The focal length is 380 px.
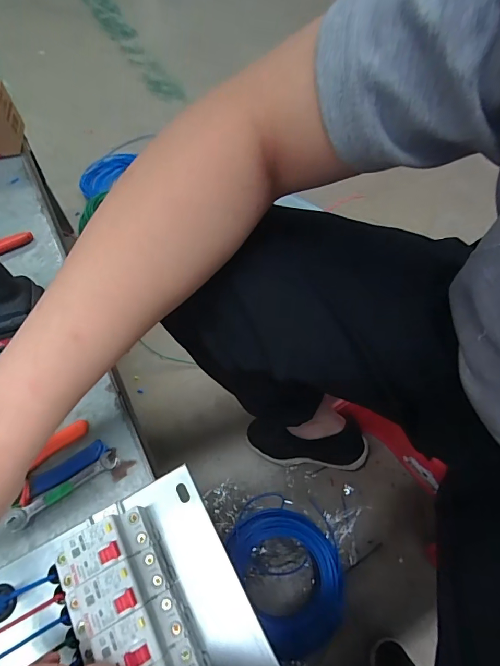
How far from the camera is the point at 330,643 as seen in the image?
2.226ft

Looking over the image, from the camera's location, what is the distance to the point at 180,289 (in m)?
0.27

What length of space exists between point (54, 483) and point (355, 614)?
24.56 inches

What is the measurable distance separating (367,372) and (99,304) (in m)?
0.28

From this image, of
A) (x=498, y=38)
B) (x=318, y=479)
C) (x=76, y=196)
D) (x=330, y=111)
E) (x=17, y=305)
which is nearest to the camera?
(x=498, y=38)

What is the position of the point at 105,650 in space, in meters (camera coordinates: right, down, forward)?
(-0.106, 0.231, 0.270)

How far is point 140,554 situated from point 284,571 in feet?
1.73

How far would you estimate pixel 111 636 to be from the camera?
273 millimetres

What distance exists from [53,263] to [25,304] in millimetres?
121

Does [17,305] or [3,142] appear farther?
[3,142]

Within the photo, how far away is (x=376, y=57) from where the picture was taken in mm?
210

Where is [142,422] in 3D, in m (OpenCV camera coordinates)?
(-0.248, 0.205, 0.857)

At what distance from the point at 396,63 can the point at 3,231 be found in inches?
23.41

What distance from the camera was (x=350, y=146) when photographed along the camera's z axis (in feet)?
0.78

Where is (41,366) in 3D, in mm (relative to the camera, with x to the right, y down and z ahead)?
(-129, 21, 228)

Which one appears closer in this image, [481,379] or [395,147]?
[395,147]

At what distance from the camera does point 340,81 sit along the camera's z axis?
22.0 centimetres

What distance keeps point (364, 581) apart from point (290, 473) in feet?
0.77

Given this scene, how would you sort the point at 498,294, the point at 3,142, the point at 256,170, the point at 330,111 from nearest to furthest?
1. the point at 330,111
2. the point at 256,170
3. the point at 498,294
4. the point at 3,142

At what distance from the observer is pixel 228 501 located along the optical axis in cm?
78.5

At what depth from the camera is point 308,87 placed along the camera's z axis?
229 millimetres

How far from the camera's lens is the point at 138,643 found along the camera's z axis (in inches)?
10.65

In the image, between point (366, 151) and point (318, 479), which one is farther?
point (318, 479)
